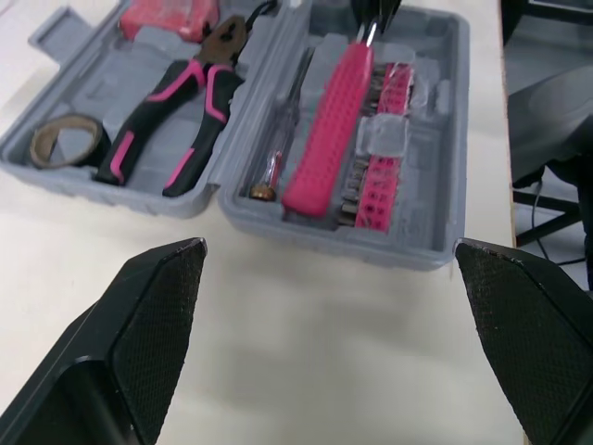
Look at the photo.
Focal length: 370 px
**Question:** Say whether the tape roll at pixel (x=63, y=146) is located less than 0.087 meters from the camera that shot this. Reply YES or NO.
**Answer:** NO

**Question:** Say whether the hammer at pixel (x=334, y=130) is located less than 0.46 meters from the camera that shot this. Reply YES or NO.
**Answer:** YES

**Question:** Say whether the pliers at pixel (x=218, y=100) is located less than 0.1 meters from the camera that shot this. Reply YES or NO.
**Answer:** NO

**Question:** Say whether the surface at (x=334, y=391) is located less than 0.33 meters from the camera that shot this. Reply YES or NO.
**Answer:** YES

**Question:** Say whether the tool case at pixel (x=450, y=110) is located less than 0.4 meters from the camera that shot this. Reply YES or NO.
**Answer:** YES

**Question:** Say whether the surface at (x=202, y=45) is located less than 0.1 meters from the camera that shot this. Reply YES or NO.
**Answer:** NO

